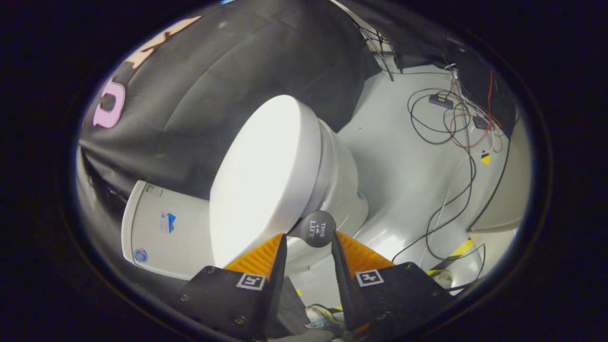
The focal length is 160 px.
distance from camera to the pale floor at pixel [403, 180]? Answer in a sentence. The pale floor at pixel [403, 180] lies at roughly 37.0 centimeters from the camera.
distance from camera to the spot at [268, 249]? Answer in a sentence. The spot at [268, 249] lies at roughly 11.1 centimeters from the camera.
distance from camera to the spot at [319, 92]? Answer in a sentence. The spot at [319, 92] lies at roughly 51.2 centimeters from the camera.
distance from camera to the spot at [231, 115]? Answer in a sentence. The spot at [231, 115] lies at roughly 44.6 centimeters from the camera.
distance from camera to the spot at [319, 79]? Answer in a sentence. The spot at [319, 79] lies at roughly 47.3 centimeters from the camera.
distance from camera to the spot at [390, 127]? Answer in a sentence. The spot at [390, 127] lies at roughly 44.9 centimeters from the camera.
